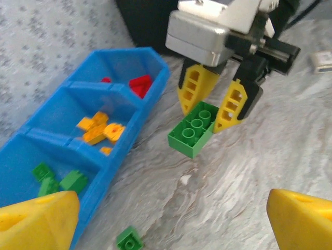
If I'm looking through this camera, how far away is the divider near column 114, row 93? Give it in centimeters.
46 cm.

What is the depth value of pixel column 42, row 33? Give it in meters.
0.53 m.

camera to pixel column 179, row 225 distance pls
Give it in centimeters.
34 cm.

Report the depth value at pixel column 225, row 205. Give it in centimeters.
34 cm.

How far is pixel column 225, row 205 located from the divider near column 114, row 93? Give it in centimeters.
32 cm.

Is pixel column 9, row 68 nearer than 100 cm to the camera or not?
Yes.

